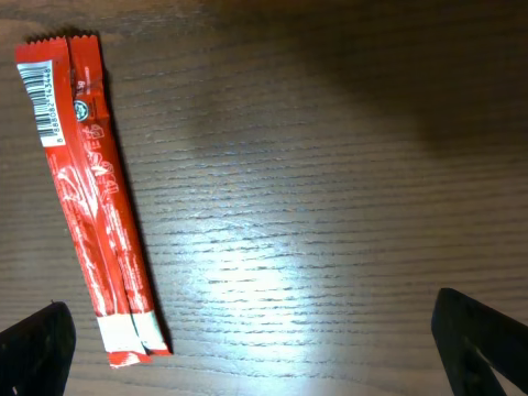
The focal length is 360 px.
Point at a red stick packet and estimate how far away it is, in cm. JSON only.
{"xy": [61, 67], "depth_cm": 13.5}
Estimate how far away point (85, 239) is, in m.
0.156
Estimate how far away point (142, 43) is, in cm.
13.8
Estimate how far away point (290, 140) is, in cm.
14.3
